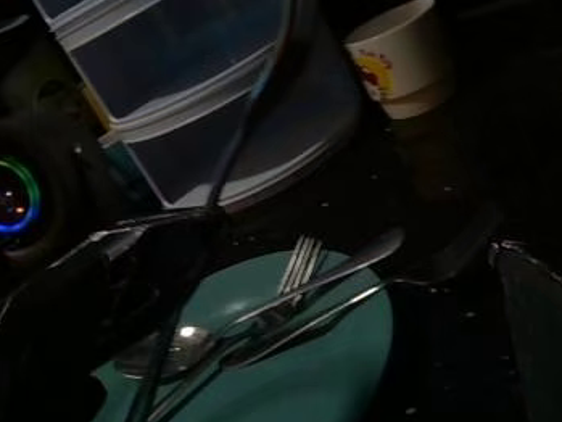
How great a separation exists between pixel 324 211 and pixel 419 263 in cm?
14.1

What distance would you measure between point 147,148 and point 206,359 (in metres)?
0.276

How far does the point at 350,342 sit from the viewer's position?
0.324 metres

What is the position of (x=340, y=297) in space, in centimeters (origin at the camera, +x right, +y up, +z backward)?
(3.2, -4.6, -35.9)

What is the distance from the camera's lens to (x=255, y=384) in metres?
0.345

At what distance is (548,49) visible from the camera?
0.542 meters

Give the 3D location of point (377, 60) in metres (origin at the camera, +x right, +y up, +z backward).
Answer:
(0.081, 0.128, -0.543)

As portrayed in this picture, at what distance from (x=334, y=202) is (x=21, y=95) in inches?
17.79

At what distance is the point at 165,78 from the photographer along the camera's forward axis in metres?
0.548

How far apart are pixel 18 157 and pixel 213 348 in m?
0.312

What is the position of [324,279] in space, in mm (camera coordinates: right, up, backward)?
(24, -38, -375)

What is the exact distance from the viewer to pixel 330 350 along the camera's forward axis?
33.0 centimetres

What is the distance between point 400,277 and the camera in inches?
14.55

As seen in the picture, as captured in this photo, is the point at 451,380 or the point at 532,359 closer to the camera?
the point at 532,359

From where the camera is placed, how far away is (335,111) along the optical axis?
0.592 m

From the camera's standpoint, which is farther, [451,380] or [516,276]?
[451,380]

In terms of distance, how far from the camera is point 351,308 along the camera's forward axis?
13.53 inches

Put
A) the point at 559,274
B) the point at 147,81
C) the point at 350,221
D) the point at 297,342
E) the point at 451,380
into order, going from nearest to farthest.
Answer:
the point at 559,274
the point at 451,380
the point at 297,342
the point at 350,221
the point at 147,81

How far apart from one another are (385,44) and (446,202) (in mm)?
171

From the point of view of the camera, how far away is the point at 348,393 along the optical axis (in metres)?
0.293

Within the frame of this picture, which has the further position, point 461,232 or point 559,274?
point 461,232

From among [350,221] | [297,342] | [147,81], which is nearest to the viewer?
[297,342]

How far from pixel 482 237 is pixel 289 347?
0.124 meters
